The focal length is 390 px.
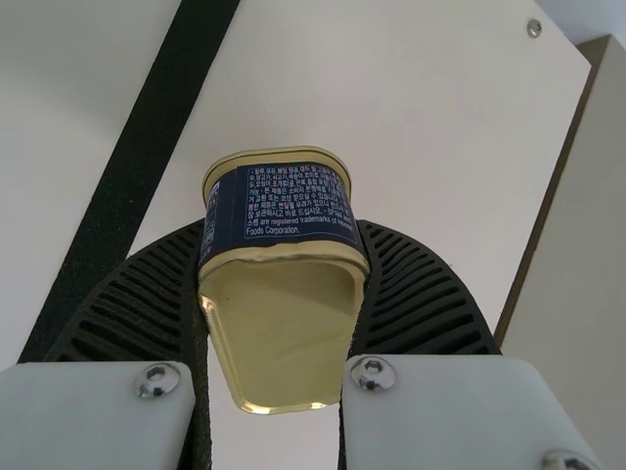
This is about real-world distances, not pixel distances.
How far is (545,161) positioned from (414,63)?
0.520 feet

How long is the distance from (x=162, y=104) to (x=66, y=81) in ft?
0.13

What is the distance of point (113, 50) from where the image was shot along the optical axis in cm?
17.5

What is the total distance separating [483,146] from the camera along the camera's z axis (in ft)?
0.95

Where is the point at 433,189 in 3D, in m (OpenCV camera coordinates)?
(0.085, -0.032, 0.272)

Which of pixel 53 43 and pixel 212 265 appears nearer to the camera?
pixel 212 265

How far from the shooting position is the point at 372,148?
0.802ft

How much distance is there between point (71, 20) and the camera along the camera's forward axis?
6.55 inches

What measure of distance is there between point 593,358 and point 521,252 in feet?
0.63

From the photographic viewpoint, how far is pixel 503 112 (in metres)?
0.29

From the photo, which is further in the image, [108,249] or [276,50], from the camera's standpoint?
[276,50]

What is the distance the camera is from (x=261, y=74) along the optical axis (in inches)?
8.14

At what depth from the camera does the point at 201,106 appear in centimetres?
19.5

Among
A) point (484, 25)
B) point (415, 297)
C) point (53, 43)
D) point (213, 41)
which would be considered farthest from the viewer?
point (484, 25)

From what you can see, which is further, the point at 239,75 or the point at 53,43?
the point at 239,75

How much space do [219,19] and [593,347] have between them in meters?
0.47

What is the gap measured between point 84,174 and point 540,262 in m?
0.36

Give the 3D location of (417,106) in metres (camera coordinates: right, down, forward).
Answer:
(0.069, -0.086, 0.257)

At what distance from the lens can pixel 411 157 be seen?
0.26 metres

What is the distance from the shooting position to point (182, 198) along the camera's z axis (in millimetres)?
196

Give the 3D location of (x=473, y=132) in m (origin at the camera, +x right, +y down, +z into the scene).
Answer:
(0.119, -0.075, 0.283)

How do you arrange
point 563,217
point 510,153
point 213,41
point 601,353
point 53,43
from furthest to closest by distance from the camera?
point 601,353 → point 563,217 → point 510,153 → point 213,41 → point 53,43
